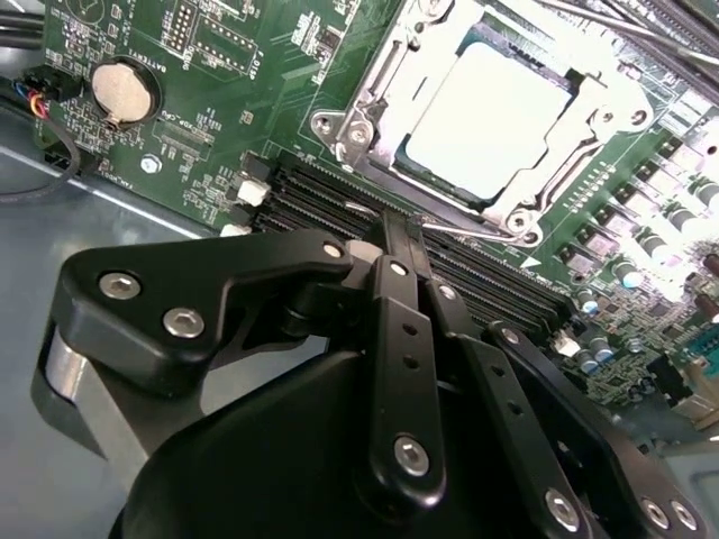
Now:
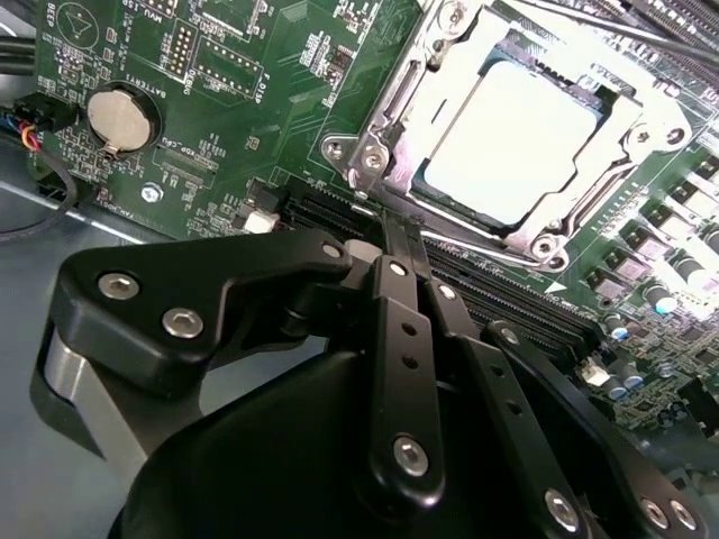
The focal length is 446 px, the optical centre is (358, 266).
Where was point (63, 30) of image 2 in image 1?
[71, 6]
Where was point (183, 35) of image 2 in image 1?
[183, 13]
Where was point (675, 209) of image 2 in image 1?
[640, 187]
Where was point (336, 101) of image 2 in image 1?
[325, 79]
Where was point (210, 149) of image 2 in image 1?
[207, 123]
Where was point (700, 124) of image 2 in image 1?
[661, 106]
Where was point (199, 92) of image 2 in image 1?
[197, 68]
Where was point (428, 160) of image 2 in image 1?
[409, 135]
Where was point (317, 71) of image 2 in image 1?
[307, 49]
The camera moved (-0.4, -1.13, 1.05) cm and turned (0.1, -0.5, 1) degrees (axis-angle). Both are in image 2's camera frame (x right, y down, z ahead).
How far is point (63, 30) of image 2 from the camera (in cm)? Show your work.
Same point in image 1: (71, 6)
Lens distortion: small
Without the rotation = (71, 6) rotated by (-0.1, 0.5, -1) degrees = (72, 13)
Shift in y = 13 - 30 = -17 px
Pixels from centre = 13 - 266 = -253 px
Depth = (focal length * move down - pixels from centre * move ahead) / shift = (446 * (-1.13) - (-253) * 1.05) / (-17) = (-503.98 - (-265.65)) / (-17) = -238.33 / (-17) = 14.0 cm
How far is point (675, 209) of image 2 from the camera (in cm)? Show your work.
Same point in image 1: (640, 187)
Lens distortion: small
Without the rotation = (640, 187) rotated by (-0.1, 0.5, -1) degrees = (644, 182)
Shift in x = 644 - 675 = -31 px
Pixels from centre = 644 - 358 = 286 px
Depth = (focal length * move right - pixels from centre * move ahead) / shift = (446 * (-0.4) - 286 * 1.05) / (-31) = (-178.4 - 300.3) / (-31) = -478.7 / (-31) = 15.4 cm
